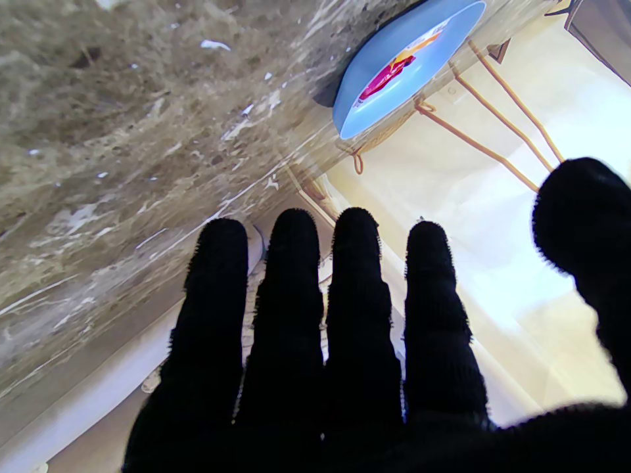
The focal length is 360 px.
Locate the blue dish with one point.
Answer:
(447,25)

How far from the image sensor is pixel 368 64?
0.775 ft

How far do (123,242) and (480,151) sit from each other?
0.540 meters

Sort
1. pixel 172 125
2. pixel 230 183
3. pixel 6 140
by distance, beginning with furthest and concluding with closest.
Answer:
pixel 230 183
pixel 172 125
pixel 6 140

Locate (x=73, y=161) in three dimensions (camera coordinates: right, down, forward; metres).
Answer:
(-0.094, -0.029, 0.148)

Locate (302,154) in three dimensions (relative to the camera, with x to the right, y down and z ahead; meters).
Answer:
(-0.012, -0.084, 0.367)

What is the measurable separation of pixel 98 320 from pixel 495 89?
0.685 m

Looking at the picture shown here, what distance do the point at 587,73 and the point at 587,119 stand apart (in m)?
0.101

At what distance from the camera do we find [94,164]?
158 millimetres

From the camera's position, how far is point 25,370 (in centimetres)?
37.8

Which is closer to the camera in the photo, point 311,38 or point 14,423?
point 311,38

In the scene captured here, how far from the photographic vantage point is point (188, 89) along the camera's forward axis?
0.154m

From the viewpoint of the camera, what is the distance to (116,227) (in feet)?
0.742

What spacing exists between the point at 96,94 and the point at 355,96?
0.171m

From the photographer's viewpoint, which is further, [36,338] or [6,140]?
[36,338]

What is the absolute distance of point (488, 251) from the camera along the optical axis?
0.541 m

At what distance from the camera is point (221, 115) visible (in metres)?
0.190

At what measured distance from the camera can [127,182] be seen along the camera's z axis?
0.189 m
